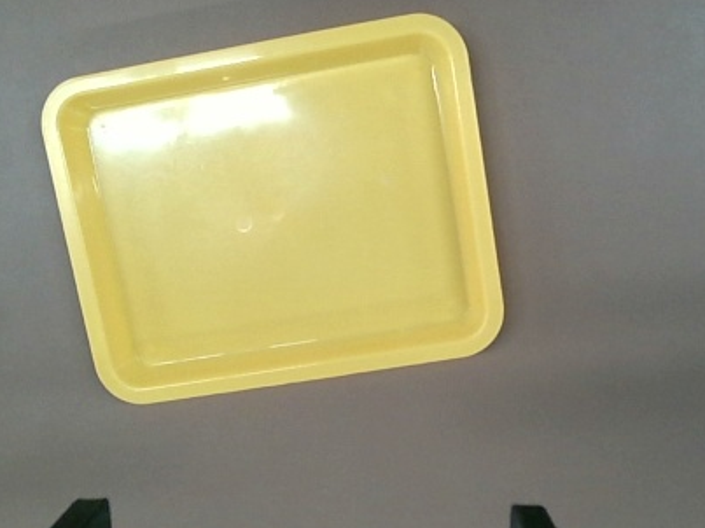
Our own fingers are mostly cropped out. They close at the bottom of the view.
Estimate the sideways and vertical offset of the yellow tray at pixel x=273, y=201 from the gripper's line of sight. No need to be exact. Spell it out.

left six centimetres, up seven centimetres

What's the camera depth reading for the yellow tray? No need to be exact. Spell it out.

fifty-five centimetres

